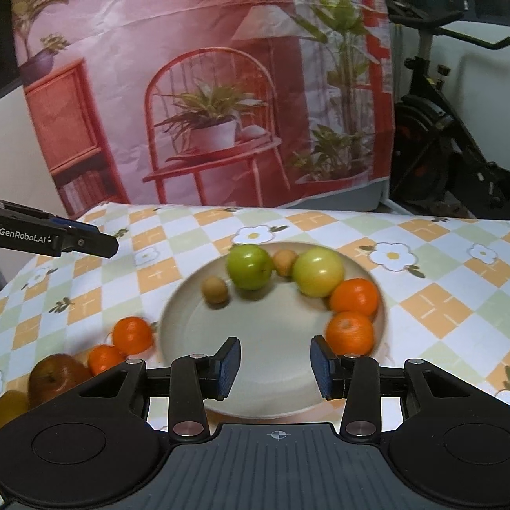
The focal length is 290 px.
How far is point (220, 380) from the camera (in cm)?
9.8
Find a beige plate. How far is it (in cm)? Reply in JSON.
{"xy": [274, 323], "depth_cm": 26.0}
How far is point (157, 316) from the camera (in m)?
0.293
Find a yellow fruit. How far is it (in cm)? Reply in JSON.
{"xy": [285, 257], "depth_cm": 29.6}
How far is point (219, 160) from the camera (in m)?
0.873
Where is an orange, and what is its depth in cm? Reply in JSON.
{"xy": [348, 330], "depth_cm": 20.7}
